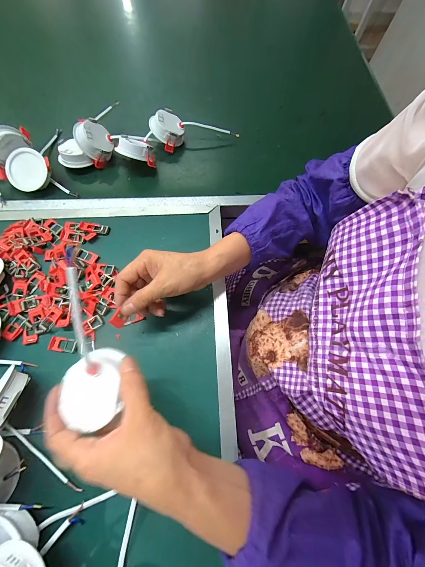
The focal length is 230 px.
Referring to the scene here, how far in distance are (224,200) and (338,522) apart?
0.420m

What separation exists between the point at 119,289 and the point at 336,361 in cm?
24.4

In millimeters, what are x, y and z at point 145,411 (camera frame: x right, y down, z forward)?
(-56, 104, 192)

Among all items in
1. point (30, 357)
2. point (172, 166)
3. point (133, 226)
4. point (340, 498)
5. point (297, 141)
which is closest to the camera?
point (340, 498)

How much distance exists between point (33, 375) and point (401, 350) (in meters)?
0.404

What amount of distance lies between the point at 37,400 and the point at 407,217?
1.455ft

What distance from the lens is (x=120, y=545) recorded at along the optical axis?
253 mm

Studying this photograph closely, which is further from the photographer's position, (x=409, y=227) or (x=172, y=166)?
(x=172, y=166)

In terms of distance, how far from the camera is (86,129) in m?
0.396

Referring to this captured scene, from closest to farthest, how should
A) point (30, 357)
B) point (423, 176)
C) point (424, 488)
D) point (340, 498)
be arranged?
point (424, 488)
point (423, 176)
point (340, 498)
point (30, 357)

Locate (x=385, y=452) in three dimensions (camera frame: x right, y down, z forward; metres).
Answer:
(0.134, 0.131, 0.190)

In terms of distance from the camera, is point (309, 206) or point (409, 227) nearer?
point (409, 227)

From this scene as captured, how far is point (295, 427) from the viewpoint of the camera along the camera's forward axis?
1.113ft

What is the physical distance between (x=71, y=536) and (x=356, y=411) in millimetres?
322

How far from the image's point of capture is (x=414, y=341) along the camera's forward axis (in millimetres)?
175

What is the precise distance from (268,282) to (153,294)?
0.822 feet

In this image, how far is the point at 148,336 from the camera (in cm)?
32.9

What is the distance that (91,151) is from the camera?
411 millimetres

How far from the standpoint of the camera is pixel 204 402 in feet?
0.996

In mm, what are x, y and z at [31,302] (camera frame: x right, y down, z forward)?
(-265, 27, 332)

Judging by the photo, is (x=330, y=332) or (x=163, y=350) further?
(x=163, y=350)

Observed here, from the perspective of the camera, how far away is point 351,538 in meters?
0.198

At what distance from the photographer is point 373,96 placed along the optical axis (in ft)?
2.381
